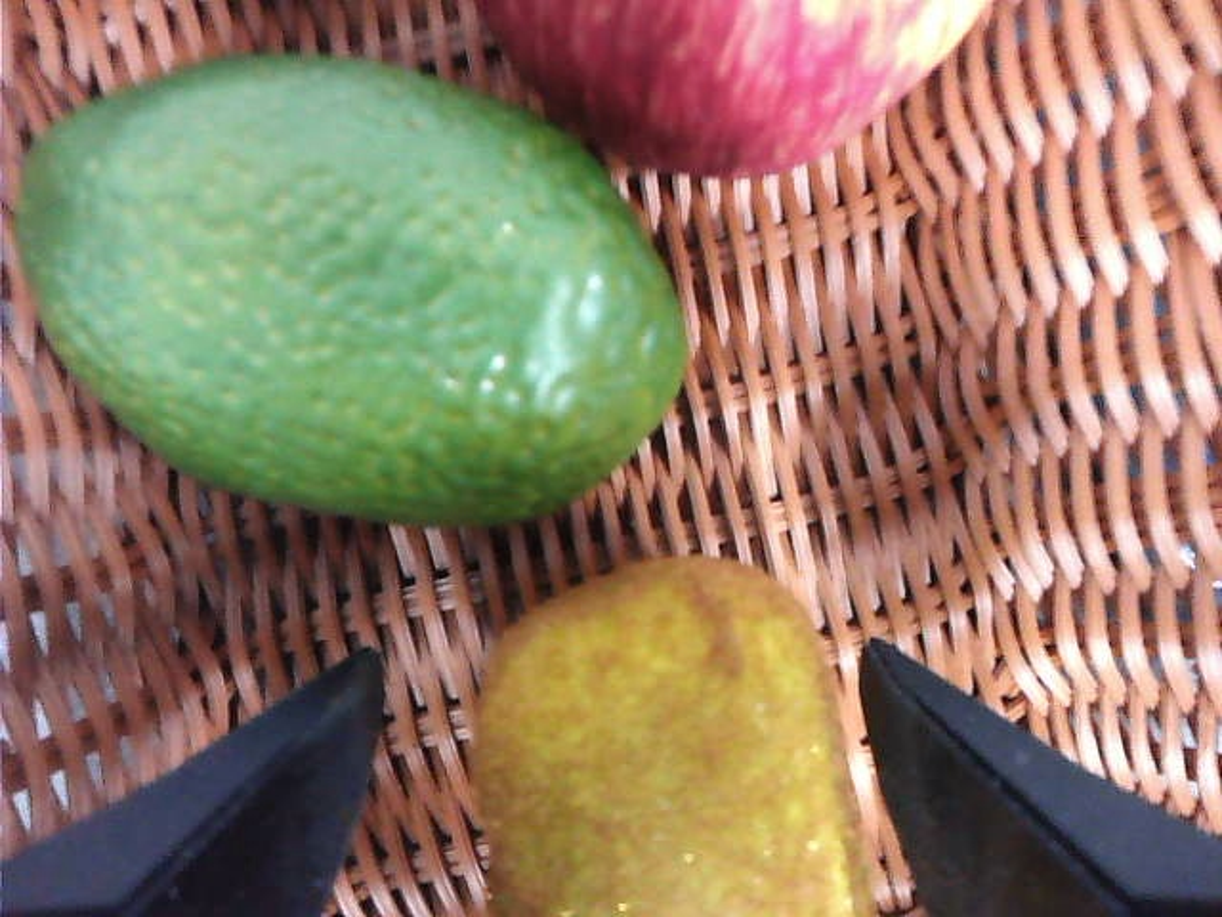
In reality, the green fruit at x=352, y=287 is 5.3 centimeters wide.
